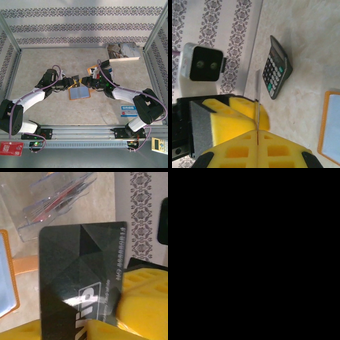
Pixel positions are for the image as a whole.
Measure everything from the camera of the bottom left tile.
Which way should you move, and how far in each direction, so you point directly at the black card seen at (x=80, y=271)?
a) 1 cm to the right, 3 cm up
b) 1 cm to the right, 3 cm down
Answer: a) 1 cm to the right, 3 cm up
